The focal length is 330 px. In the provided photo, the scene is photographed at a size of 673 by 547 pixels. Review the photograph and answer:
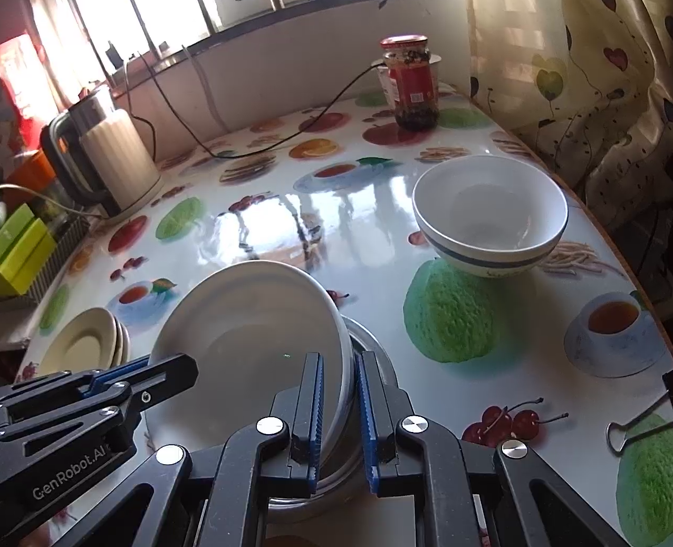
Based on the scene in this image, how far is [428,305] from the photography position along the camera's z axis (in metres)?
0.23

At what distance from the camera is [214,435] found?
0.466 feet

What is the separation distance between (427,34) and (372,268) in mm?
536

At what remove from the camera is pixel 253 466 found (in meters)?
0.06

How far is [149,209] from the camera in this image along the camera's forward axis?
1.567 ft

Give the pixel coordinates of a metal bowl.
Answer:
(386, 370)

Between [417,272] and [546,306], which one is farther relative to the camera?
[417,272]

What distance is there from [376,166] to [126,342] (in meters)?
0.33

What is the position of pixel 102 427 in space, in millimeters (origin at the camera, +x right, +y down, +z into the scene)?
(-75, 49, 75)

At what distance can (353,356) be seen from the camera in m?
0.12

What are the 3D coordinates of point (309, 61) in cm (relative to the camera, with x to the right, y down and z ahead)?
(-5.3, -41.7, 53.8)

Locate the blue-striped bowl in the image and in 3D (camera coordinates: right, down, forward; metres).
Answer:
(491, 213), at (0.121, -0.047, 0.230)

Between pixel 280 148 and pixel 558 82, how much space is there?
1.494 feet

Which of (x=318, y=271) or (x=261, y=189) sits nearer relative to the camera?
(x=318, y=271)

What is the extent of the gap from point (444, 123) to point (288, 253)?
1.020ft

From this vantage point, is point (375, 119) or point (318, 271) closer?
point (318, 271)

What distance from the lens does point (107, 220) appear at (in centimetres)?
49.2

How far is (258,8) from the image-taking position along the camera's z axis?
0.50 meters

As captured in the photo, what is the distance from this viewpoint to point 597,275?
0.20m
